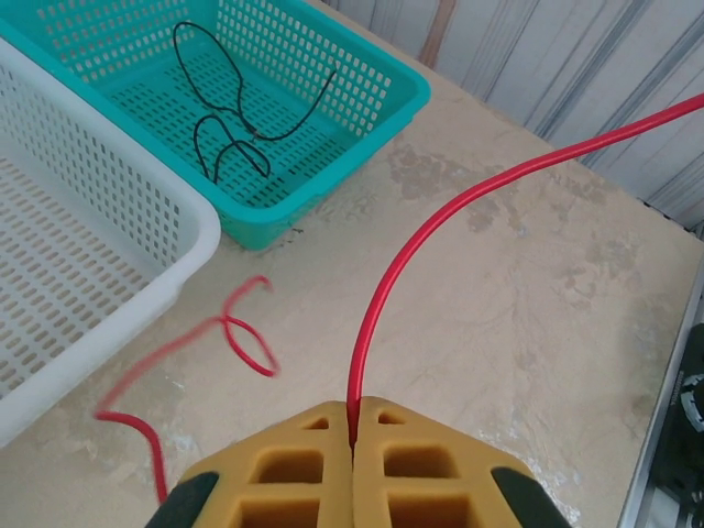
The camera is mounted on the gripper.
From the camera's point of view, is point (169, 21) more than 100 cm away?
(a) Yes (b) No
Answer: b
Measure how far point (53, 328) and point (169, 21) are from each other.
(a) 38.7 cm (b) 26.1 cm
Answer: a
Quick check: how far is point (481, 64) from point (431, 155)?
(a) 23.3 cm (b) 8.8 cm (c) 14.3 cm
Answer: a
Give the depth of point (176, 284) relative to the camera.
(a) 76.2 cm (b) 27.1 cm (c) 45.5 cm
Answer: b
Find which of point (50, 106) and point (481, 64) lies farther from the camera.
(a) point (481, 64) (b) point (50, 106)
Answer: a
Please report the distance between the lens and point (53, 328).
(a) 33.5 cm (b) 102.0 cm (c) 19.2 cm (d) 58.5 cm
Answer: a
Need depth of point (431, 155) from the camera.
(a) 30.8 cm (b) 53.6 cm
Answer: b
